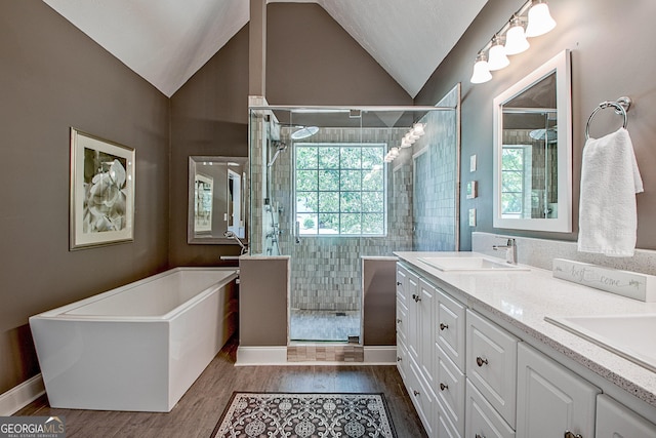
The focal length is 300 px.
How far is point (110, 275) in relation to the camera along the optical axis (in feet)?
8.62

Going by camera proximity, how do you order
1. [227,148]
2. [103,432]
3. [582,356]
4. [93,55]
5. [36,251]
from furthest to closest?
[227,148]
[93,55]
[36,251]
[103,432]
[582,356]

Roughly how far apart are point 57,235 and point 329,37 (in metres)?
3.49

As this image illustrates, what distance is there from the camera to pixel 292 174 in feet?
9.57

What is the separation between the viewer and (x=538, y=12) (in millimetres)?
1333

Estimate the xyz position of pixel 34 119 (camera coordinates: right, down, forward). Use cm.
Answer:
(-190, -64, 193)

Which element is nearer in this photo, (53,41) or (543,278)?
(543,278)

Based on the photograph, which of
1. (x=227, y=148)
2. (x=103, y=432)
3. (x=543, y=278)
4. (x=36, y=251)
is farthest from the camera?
(x=227, y=148)

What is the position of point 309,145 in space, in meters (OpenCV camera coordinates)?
(-0.19, -0.74, 2.99)

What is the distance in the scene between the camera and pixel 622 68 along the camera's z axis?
1108 millimetres

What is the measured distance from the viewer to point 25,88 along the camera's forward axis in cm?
187

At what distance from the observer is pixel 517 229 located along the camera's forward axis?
5.63 ft

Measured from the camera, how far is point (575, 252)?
130 centimetres

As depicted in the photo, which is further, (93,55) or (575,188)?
(93,55)

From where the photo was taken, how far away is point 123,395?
5.99 feet

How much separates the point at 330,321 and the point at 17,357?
2197 mm

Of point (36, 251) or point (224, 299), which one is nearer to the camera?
point (36, 251)

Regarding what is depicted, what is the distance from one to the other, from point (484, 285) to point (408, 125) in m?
2.00

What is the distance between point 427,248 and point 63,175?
9.58 ft

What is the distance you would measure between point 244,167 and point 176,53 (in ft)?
4.32

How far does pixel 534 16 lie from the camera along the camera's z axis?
1.35 m

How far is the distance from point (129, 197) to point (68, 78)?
3.52ft

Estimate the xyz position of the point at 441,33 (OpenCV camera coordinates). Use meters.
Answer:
(0.92, -1.51, 2.43)
